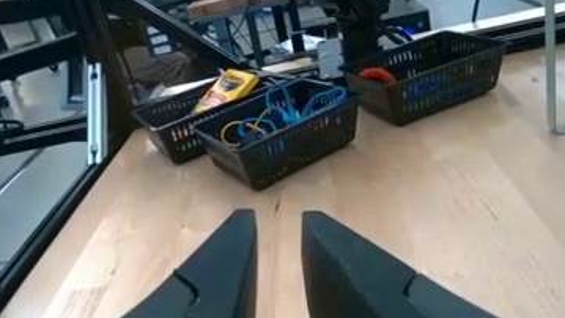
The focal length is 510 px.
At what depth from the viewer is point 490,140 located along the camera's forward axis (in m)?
0.49

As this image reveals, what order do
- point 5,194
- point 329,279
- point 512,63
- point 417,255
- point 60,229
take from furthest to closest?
point 5,194 → point 512,63 → point 60,229 → point 417,255 → point 329,279

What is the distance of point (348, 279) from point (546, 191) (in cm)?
37.8

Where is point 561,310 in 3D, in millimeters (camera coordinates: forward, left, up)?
(301, -154, -84)

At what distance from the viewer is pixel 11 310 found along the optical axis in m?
0.40

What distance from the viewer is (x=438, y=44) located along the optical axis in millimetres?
652

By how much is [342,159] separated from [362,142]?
3.8 cm

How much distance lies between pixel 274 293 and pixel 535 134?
29.0 cm

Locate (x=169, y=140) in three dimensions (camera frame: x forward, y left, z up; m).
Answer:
(0.569, 0.129, 0.021)

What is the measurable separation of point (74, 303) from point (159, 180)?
19.6 cm

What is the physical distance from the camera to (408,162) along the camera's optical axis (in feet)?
1.60

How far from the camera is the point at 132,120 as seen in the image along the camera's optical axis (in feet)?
2.45

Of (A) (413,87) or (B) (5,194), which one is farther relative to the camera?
(B) (5,194)

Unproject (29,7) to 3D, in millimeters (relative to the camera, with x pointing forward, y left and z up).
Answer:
(677, 353, 212)

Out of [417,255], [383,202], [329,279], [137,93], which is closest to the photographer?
[329,279]

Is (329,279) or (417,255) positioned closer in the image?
(329,279)

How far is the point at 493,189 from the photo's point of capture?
42.1 centimetres

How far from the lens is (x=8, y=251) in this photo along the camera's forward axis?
1.597 feet

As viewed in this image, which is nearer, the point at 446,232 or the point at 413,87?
the point at 446,232

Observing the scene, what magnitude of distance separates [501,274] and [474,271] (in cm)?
1.6

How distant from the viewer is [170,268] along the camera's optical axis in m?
0.41

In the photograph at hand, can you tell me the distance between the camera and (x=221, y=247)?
0.275ft

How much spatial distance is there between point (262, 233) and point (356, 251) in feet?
1.15
